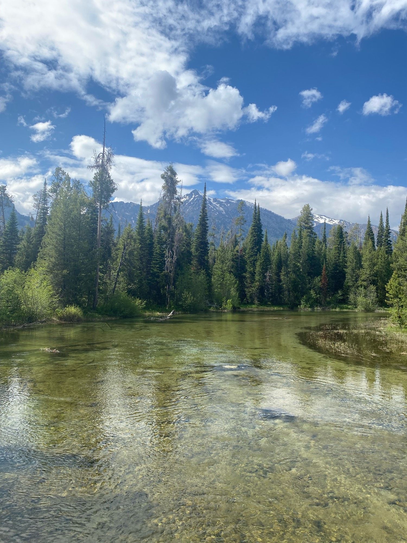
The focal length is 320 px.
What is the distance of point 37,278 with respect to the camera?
29.0 metres

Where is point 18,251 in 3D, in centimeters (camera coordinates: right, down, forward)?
(-3010, -333, 5234)

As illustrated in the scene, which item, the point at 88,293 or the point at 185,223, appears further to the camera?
the point at 185,223

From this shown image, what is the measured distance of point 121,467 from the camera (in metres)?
5.86

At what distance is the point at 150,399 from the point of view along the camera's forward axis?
9.60m

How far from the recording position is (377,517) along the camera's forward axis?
4570 mm

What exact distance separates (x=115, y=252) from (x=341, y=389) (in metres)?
39.7

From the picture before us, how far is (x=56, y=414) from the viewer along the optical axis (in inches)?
324

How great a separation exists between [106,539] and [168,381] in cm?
755

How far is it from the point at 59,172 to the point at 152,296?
1152 inches

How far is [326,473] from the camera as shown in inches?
226

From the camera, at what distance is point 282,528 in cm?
432

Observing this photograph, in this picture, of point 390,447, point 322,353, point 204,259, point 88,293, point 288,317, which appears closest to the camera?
point 390,447

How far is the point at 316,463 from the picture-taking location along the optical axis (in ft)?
19.9

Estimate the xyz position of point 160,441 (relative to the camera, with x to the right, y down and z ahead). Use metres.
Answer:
(-0.92, 3.63, 6.89)

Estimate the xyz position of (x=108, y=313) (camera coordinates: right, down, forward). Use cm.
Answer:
(-1127, 506, 3844)

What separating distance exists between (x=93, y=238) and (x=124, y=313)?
1022 cm

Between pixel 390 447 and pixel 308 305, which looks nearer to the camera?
pixel 390 447

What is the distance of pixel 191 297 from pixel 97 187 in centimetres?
2250

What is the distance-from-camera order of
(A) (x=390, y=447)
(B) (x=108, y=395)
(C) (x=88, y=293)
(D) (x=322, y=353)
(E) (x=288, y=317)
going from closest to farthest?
(A) (x=390, y=447) < (B) (x=108, y=395) < (D) (x=322, y=353) < (C) (x=88, y=293) < (E) (x=288, y=317)

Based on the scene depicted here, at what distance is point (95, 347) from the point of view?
736 inches

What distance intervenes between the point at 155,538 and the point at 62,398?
21.1 ft

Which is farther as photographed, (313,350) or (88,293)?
(88,293)
